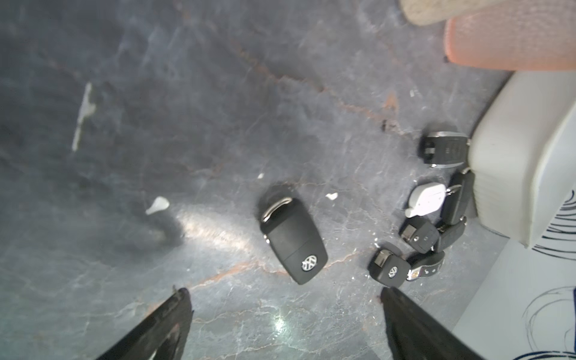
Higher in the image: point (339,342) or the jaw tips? The jaw tips are higher in the image.
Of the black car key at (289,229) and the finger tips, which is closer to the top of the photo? The black car key at (289,229) is closer to the top edge than the finger tips.
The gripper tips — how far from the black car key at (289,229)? I estimate 0.039 metres.
